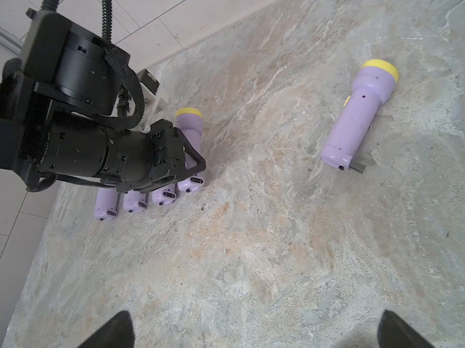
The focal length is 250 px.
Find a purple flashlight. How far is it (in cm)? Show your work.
Position in the image: (378, 76)
Opposite edges: (340, 169), (380, 60)
Apparent size = √((380 - 340)² + (169 - 60)²) = 116 px
Physical size ≈ 12.9 cm
Distance = focal length · physical size / apparent size = 250 · 12.9 / 116 = 27.8 cm
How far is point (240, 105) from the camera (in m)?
0.45
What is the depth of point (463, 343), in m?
0.21
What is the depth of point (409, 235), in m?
0.26
